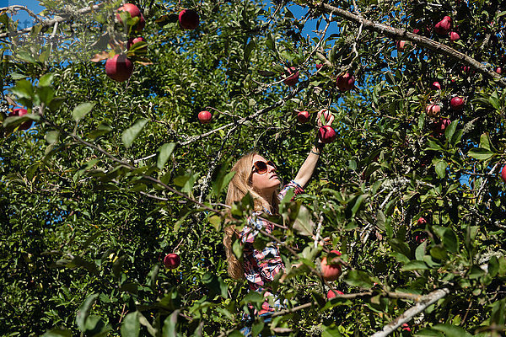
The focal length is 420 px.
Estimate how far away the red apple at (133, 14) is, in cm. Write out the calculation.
Opposite edges: (117, 9), (145, 24)
True size ≈ 10.5 cm
Apparent size = sqrt((145 - 117)^2 + (24 - 9)^2) = 32 px
Depth = focal length * true size / apparent size = 420 * 10.5 / 32 = 137.8 cm
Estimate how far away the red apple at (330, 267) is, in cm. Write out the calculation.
Opposite edges: (331, 250), (331, 281)
True size ≈ 10.0 cm
Apparent size = 281 - 250 = 31 px
Depth = focal length * true size / apparent size = 420 * 10.0 / 31 = 135.5 cm
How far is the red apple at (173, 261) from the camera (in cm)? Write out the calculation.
Opposite edges: (163, 261), (180, 261)
True size ≈ 9.9 cm
Apparent size = 180 - 163 = 17 px
Depth = focal length * true size / apparent size = 420 * 9.9 / 17 = 244.6 cm
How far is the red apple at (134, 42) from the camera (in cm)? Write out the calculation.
Opposite edges: (127, 48), (145, 39)
True size ≈ 6.6 cm
Apparent size = sqrt((145 - 127)^2 + (48 - 39)^2) = 20 px
Depth = focal length * true size / apparent size = 420 * 6.6 / 20 = 138.6 cm
